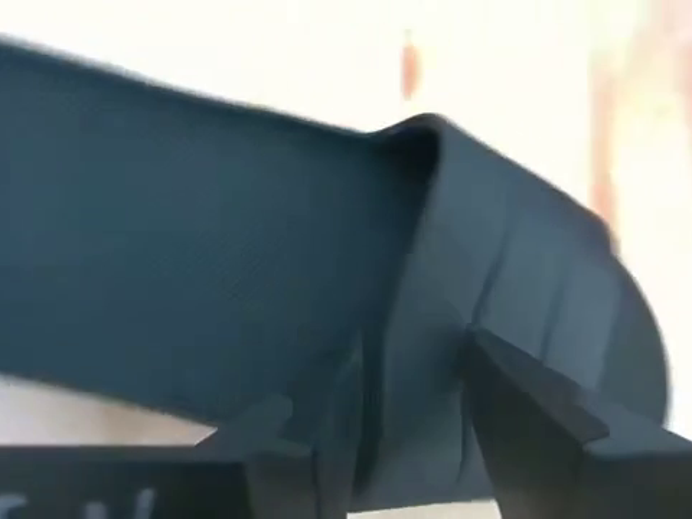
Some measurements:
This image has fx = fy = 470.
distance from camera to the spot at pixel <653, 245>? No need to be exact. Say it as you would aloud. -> nineteen centimetres
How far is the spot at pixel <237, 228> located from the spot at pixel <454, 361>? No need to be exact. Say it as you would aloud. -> seven centimetres
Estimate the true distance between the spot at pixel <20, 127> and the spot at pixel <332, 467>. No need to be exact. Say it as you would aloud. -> twelve centimetres
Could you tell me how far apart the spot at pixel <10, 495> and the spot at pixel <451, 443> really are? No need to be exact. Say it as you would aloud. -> nine centimetres
